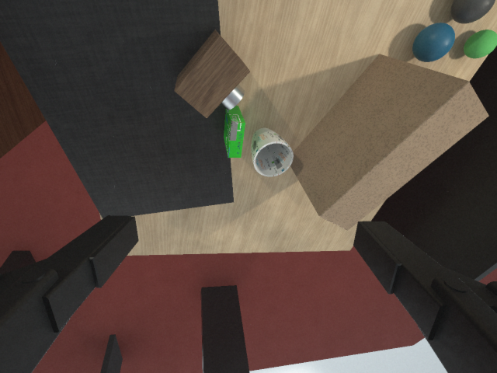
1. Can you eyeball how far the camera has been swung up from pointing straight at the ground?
40 deg
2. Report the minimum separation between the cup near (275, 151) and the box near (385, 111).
0.03 m
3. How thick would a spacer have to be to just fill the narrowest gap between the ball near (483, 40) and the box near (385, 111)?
0.08 m
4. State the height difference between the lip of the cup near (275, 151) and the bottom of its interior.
0.06 m
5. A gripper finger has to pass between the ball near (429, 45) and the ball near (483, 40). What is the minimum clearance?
0.04 m
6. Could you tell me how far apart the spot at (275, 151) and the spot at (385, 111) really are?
0.15 m
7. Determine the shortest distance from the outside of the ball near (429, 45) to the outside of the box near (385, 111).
0.02 m
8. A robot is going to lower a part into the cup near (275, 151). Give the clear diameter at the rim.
0.05 m
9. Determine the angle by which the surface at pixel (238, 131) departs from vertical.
90 deg
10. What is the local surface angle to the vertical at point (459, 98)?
90 deg
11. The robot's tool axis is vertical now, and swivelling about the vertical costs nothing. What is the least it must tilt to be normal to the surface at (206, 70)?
0 deg
